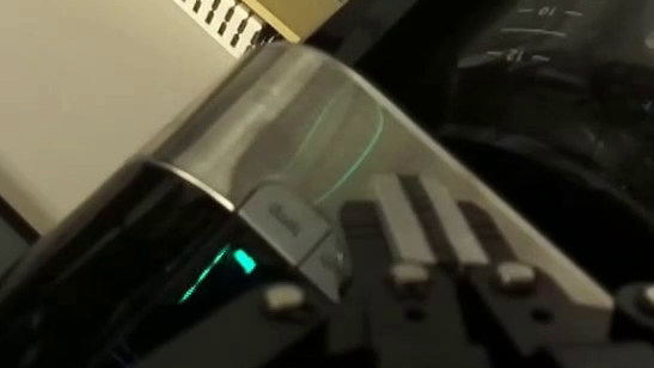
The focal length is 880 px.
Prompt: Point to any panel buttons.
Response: (285, 221)

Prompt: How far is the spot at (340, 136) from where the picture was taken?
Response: Around 18.2 cm.

